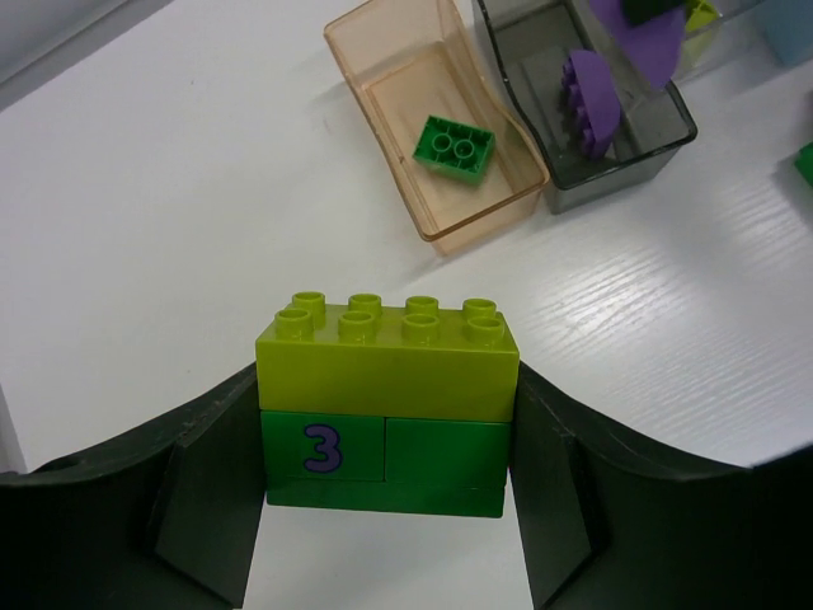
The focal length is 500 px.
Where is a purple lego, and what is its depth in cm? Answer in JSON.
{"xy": [591, 98], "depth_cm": 28.9}
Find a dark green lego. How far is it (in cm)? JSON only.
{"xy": [455, 149], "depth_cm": 33.2}
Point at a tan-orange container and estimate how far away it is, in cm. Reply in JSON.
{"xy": [402, 51], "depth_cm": 36.6}
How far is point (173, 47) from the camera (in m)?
0.41
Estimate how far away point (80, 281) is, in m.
0.40
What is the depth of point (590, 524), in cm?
7.1
